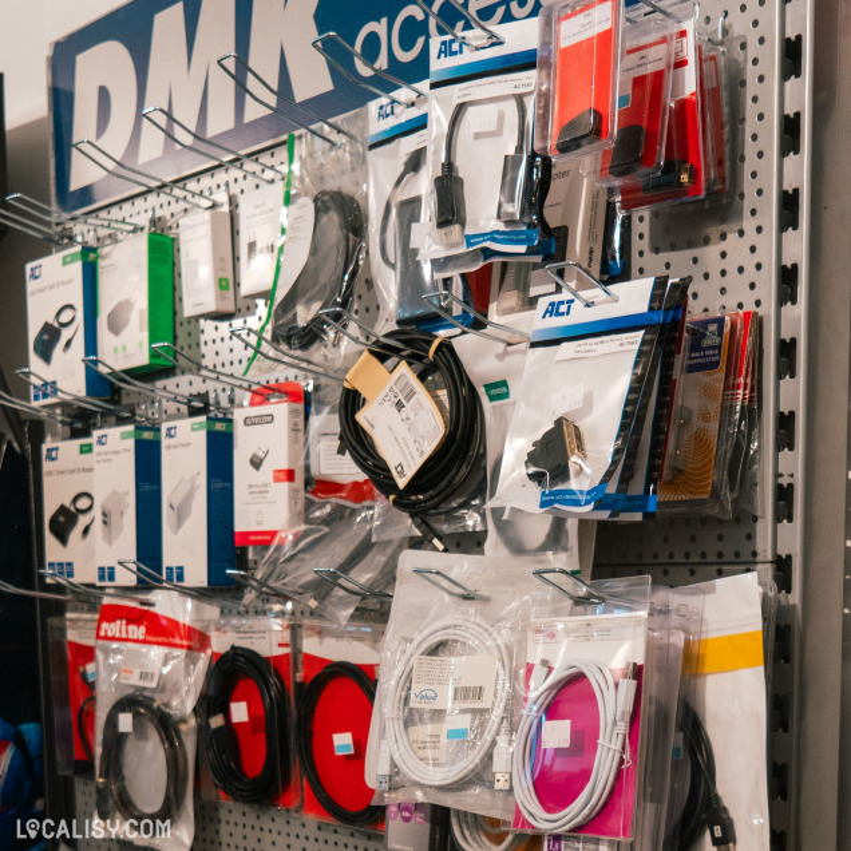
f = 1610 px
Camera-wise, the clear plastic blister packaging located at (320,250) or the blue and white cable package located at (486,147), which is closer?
blue and white cable package
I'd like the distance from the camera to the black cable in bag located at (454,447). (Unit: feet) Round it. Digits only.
4
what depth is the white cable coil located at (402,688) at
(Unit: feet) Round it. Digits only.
4
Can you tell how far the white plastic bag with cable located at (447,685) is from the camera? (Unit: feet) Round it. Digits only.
4
